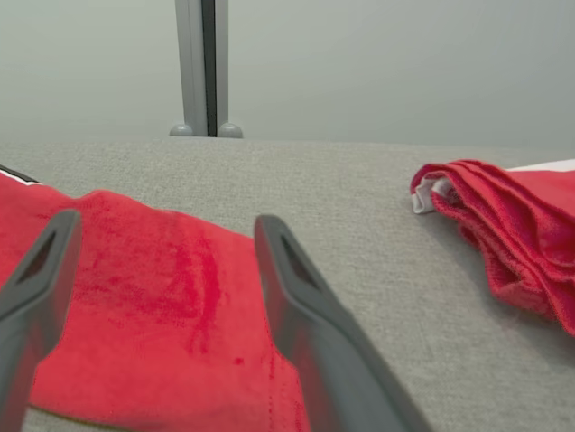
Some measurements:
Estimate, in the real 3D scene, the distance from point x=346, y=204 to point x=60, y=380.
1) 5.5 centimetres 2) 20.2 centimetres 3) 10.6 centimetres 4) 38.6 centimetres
2) 20.2 centimetres
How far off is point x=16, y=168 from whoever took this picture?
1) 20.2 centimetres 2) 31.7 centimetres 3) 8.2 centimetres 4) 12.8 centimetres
2) 31.7 centimetres
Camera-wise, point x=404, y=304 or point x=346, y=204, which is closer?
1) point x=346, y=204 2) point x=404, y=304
2) point x=404, y=304
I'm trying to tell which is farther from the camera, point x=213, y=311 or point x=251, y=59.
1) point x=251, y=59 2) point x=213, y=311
1) point x=251, y=59
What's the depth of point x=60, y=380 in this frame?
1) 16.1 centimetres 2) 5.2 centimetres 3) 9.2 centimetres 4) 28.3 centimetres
1) 16.1 centimetres
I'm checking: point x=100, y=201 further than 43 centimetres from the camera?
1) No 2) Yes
1) No
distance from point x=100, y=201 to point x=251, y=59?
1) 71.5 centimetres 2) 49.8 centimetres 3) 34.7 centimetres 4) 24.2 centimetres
2) 49.8 centimetres
